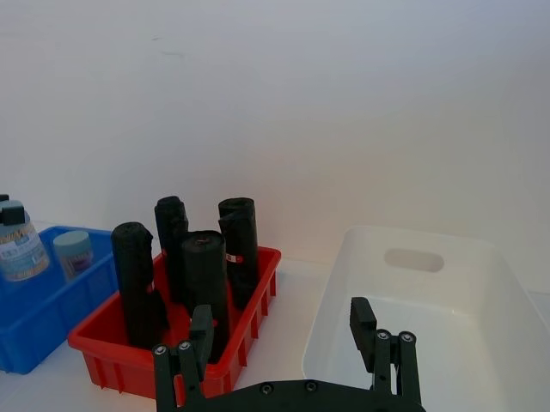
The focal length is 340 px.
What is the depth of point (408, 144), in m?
0.49
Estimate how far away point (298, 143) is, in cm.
54.0
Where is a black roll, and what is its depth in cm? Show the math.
Position in the image: (143, 309)
Opposite edges: (119, 289), (152, 283)
Size in pixels = √((152 - 119)² + (289 - 283)²) = 34 px
Actual size ≈ 3.6 cm
Depth = focal length · actual size / size in pixels = 340 · 3.6 / 34 = 36.0 cm
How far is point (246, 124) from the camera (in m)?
0.55
